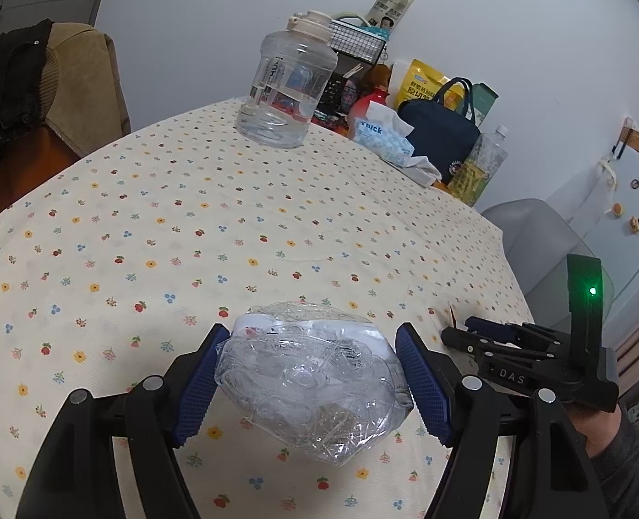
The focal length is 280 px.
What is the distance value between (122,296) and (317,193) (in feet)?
0.848

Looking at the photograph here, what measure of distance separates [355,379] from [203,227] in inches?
7.34

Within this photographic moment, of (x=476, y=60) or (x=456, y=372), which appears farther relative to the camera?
(x=476, y=60)

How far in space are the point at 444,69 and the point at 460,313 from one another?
3.060ft

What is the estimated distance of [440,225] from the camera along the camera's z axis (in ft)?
1.455

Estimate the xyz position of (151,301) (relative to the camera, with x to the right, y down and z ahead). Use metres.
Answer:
(-0.109, 0.028, 0.158)

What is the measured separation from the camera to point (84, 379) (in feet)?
0.338

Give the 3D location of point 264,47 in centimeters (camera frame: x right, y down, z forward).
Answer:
(-7.6, -30.4, 31.6)

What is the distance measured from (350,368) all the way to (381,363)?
13 mm

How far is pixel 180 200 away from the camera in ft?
0.781

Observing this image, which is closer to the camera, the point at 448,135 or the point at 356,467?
the point at 356,467

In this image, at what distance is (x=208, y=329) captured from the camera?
0.164 metres

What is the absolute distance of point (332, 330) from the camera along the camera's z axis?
0.106 metres

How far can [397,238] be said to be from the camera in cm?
34.8

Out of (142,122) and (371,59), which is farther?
(142,122)

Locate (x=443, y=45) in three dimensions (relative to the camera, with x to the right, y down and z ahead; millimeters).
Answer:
(450, -759, 713)

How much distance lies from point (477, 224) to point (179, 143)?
1.971ft

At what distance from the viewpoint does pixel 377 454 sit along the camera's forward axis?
14.3cm

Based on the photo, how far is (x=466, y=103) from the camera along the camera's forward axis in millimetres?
661

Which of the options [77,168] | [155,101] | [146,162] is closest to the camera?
[77,168]

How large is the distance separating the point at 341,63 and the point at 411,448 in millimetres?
927

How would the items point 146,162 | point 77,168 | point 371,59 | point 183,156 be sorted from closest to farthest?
1. point 77,168
2. point 146,162
3. point 183,156
4. point 371,59

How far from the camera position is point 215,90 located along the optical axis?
0.934 metres
